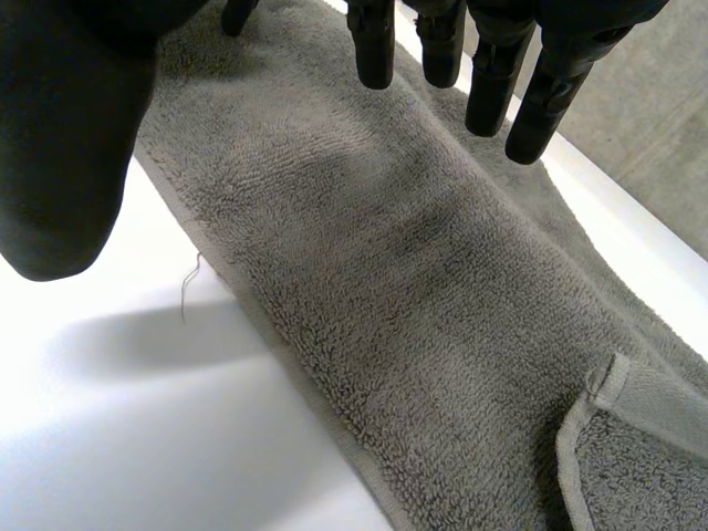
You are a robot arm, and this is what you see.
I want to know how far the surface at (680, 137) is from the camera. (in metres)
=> 0.580 m
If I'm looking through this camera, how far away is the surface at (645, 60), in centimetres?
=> 60.3 cm
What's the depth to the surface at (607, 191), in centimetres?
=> 57.3 cm
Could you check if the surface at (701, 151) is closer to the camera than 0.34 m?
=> nope
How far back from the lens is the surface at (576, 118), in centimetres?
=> 67.7 cm
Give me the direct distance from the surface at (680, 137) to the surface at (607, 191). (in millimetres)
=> 128 mm
